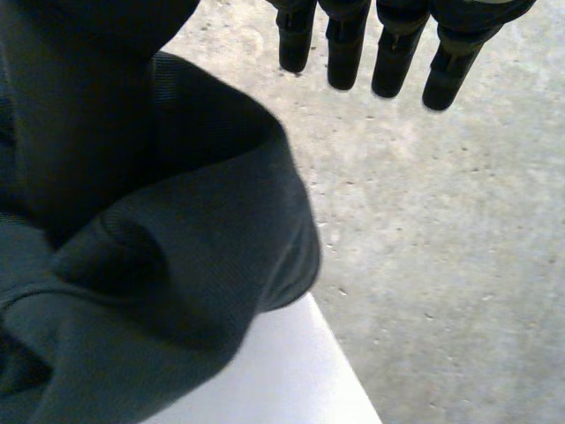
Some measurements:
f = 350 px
**Question:** Which is nearer in depth, point (346, 101) or point (374, 327)?
**Answer:** point (346, 101)

**Question:** How far is point (346, 101) away from point (343, 167), in millimeters? No need to be exact. Leave out the unit.
**Answer:** 93

**Question:** Of point (449, 302) and point (343, 167), is the latter farther from the camera?
**Answer:** no

**Question:** Report the depth value at point (519, 126). Use millimeters. No need to be exact. Leave out the unit.
**Answer:** 539

**Question:** What's the z-distance of point (525, 118) from the camera, in millimeters? No need to be exact. Leave out the unit.
**Answer:** 538

**Question:** Where along the depth axis is point (360, 337), counting from the camera, in millimeters? No need to be exact. Leave out the unit.
**Answer:** 579

